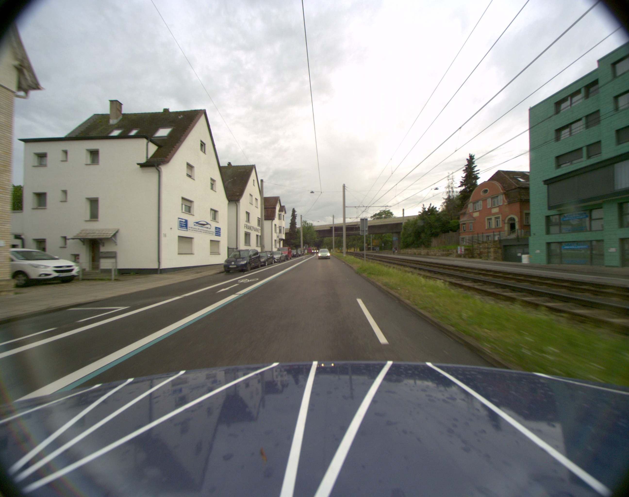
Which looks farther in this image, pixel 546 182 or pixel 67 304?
pixel 546 182

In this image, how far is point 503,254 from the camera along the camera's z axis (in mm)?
30105

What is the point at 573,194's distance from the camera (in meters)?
20.9

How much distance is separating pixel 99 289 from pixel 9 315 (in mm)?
3891

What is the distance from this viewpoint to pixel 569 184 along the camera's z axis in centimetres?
2111

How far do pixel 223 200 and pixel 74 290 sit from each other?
15150 millimetres

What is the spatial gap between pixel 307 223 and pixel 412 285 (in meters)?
58.2

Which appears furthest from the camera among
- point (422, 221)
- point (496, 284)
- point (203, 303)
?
point (422, 221)

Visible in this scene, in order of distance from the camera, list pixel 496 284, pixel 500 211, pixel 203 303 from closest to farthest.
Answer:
pixel 203 303
pixel 496 284
pixel 500 211

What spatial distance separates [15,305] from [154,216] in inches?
336

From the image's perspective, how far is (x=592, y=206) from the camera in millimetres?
20637

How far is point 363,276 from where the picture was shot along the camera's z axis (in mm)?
11773

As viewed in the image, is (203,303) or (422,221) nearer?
(203,303)

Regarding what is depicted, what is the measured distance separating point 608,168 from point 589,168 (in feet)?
3.94

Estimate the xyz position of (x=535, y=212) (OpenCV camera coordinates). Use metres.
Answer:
(25.28, -4.40, 25.45)

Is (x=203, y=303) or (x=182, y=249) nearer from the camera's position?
(x=203, y=303)

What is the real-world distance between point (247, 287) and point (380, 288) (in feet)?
18.7

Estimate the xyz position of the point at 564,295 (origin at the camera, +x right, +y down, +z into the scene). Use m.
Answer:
(8.41, 1.50, 7.46)

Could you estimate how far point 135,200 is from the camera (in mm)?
14627

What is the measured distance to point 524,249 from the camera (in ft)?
90.6

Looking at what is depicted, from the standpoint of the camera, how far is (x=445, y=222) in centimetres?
4132

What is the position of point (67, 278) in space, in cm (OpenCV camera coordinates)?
(-1140, 126, 1014)

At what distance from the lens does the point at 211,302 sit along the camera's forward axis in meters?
7.10
